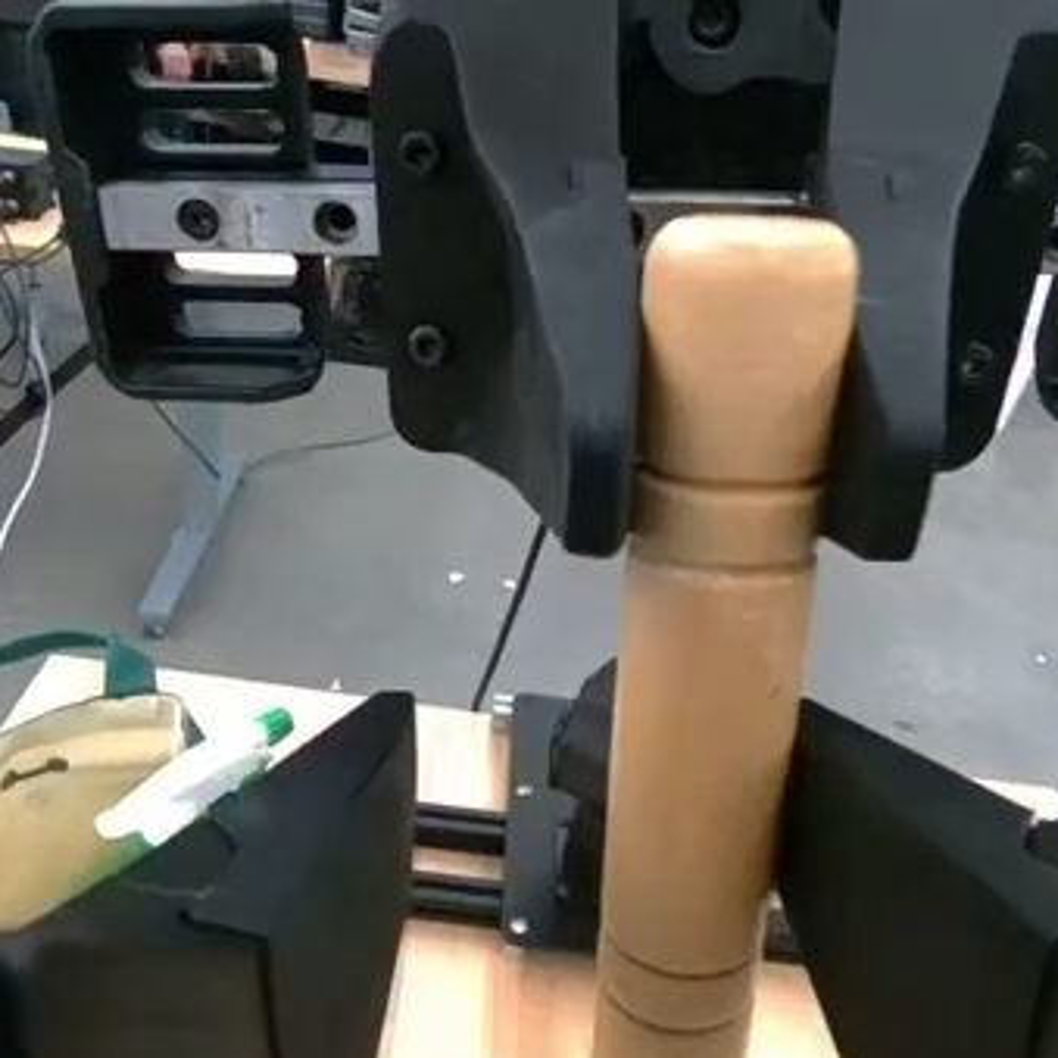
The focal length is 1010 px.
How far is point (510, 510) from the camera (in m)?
2.773
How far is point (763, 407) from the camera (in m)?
0.081
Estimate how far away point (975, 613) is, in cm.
261.2
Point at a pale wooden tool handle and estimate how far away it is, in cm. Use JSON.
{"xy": [747, 298], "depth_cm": 7.9}
